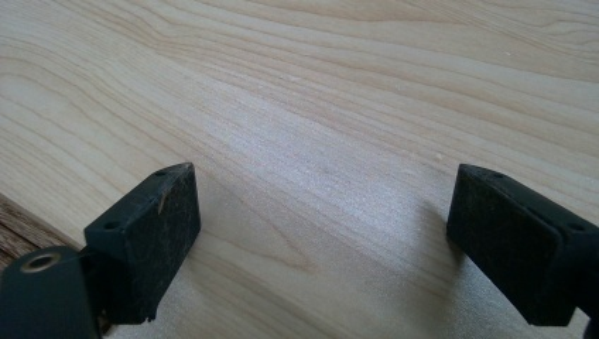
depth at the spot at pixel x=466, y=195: 8.4 cm.
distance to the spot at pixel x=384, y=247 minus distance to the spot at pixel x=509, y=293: 2.8 cm.
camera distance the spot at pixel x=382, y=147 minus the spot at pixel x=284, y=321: 2.7 cm.
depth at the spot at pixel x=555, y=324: 6.3 cm.
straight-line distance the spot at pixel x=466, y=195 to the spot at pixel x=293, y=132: 6.3 cm.
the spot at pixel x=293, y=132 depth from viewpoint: 11.8 cm.
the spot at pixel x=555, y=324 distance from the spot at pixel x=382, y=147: 6.9 cm.
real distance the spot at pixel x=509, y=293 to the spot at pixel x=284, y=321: 5.8 cm.
